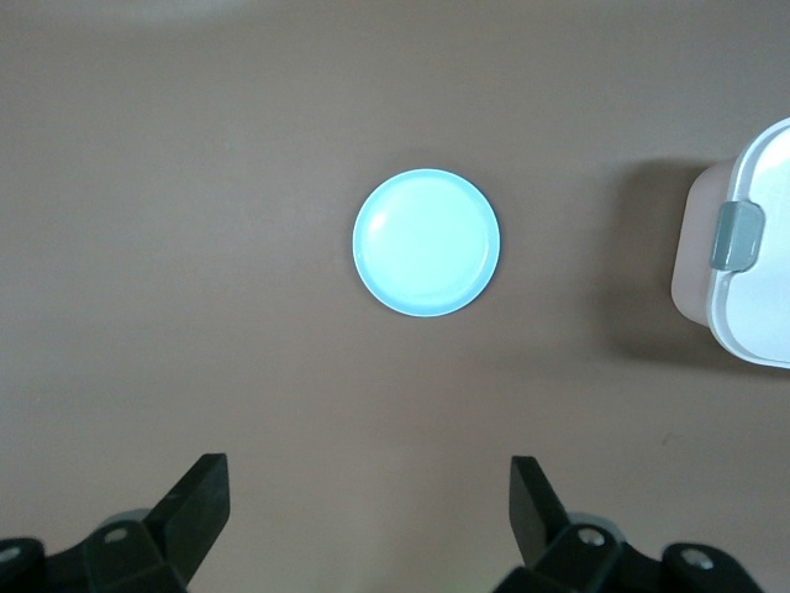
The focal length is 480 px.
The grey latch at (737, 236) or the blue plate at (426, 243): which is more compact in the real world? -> The grey latch.
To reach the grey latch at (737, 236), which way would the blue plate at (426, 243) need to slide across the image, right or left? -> Right.
